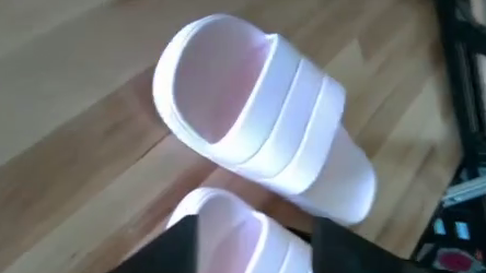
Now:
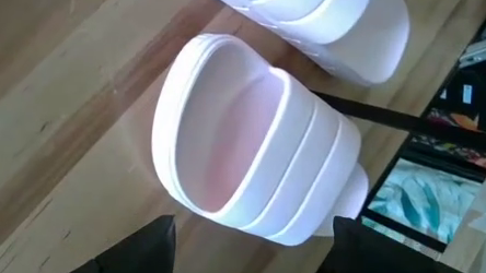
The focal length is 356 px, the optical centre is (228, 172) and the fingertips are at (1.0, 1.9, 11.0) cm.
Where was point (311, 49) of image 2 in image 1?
[290, 197]
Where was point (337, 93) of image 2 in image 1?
[321, 231]
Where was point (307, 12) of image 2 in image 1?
[277, 172]
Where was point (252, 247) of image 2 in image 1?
out of view
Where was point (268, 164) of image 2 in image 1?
out of view
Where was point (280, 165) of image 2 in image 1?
out of view
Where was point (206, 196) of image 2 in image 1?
out of view
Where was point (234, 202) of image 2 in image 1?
out of view
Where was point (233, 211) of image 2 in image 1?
out of view
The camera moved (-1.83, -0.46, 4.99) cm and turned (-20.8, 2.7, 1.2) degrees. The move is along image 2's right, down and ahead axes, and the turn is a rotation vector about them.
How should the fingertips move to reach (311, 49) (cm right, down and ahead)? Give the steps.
Same point in image 1: (290, 197)
Lens distortion: small
With the camera's turn undone = (290, 197) rotated by (20.8, -2.7, -1.2) degrees = (274, 64)
Parallax in x = 274 - 311 = -37 px
Pixels from centre = 274 - 228 = 46 px
Depth = (focal length * move right - pixels from centre * move ahead) / parallax = (356 * (-1.83) - 46 * 4.99) / (-37) = (-651.48 - 229.54) / (-37) = -881.02 / (-37) = 23.8 cm
Right of the camera = (x - centre x) * depth / focal length = (311 - 228) * 23.8 / 356 = 5.5 cm
Down from the camera = (y - centre y) * depth / focal length = (49 - 172) * 23.8 / 356 = -8.2 cm
From the fingertips = (right, down, depth) - fingertips = (5.5, -8.2, 23.8) - (1.0, 1.9, 11.0) = (4.5, -10.1, 12.8) cm
Between the fingers? no
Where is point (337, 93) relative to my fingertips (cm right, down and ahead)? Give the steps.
Same point in image 1: (321, 231)
Lens distortion: small
With the camera's turn undone = (321, 231) rotated by (20.8, -2.7, -1.2) degrees = (304, 99)
Parallax in x = 304 - 337 = -33 px
Pixels from centre = 304 - 228 = 76 px
Depth = (focal length * move right - pixels from centre * move ahead) / parallax = (356 * (-1.83) - 76 * 4.99) / (-33) = (-651.48 - 379.24) / (-33) = -1030.72 / (-33) = 31.2 cm
Right of the camera: about 9.7 cm
Down from the camera: about -7.0 cm
From the fingertips = (right, down, depth) - fingertips = (9.7, -7.0, 31.2) - (1.0, 1.9, 11.0) = (8.7, -8.9, 20.2) cm
Between the fingers? no
